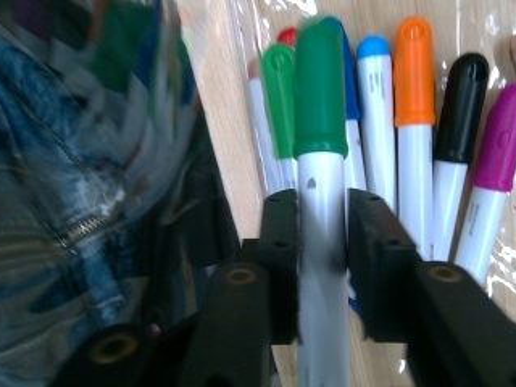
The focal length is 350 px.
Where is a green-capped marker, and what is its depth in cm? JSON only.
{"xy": [318, 83], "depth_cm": 11.8}
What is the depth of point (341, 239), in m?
0.11
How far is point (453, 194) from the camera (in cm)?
15.6
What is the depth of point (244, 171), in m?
0.18
